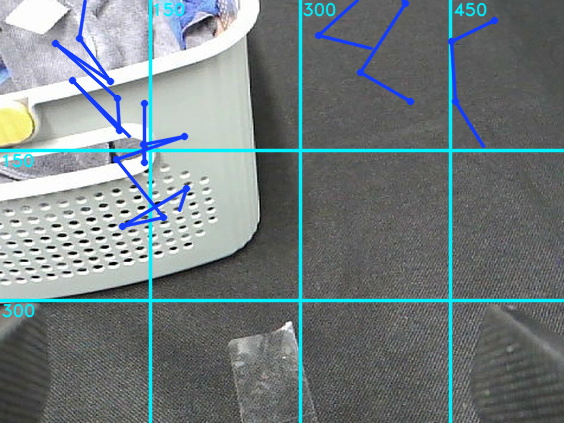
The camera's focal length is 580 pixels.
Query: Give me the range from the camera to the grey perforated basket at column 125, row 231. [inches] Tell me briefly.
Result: 14.3 in or so.
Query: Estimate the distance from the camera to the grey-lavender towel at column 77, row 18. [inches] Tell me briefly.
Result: Around 16.1 in.
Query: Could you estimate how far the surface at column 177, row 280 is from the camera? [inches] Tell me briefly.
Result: Somewhere near 16.6 in.
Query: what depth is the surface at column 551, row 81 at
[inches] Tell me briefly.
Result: Close to 21.1 in.
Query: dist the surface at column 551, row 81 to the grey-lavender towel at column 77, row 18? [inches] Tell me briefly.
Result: My estimate is 16.1 in.
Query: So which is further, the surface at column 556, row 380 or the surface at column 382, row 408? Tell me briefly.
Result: The surface at column 382, row 408.
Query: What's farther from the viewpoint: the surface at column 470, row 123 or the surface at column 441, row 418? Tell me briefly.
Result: The surface at column 470, row 123 is further away.
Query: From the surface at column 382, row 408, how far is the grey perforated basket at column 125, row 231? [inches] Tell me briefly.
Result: Somewhere around 7.5 in.
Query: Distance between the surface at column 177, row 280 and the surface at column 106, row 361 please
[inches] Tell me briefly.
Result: About 2.9 in, straight-line.
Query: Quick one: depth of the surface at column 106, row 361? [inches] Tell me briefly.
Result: That's 15.2 in.
